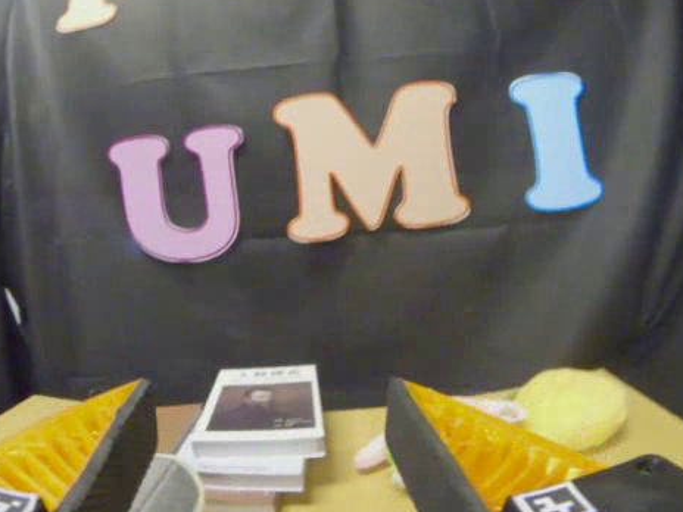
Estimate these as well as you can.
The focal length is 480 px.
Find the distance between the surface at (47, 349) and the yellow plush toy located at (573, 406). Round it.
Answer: 111 cm
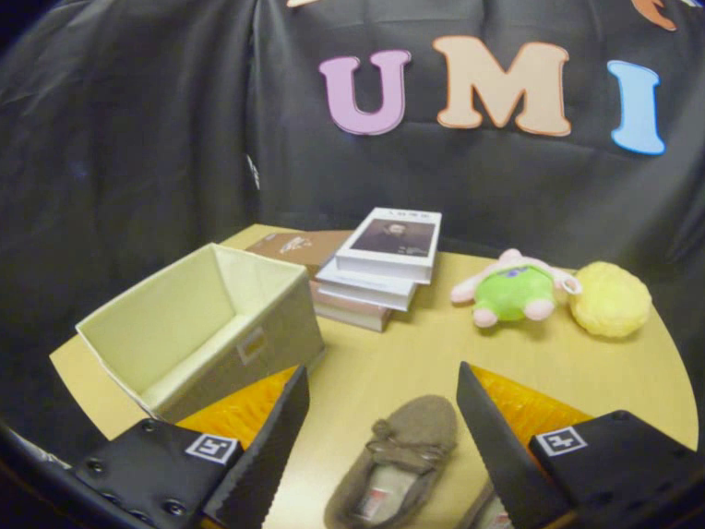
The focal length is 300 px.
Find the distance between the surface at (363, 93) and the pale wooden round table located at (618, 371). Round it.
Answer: 101 cm
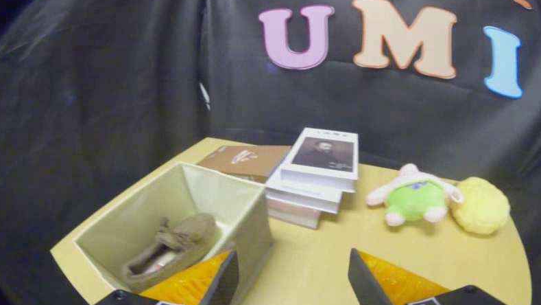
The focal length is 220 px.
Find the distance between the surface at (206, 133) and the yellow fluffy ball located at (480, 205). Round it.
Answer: 112 cm
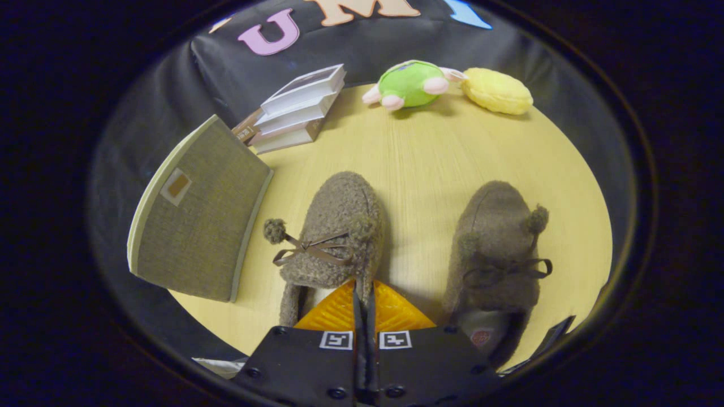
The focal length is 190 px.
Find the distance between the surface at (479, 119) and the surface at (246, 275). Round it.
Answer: 50 cm
